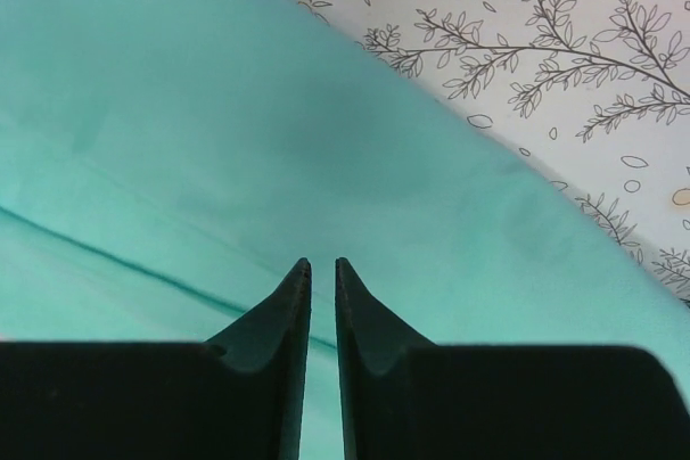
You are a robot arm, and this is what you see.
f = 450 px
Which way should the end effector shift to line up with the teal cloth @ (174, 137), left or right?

Left.

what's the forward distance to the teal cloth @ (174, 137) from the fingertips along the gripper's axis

Around 6.7 cm.

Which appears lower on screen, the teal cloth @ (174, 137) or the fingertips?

The fingertips.

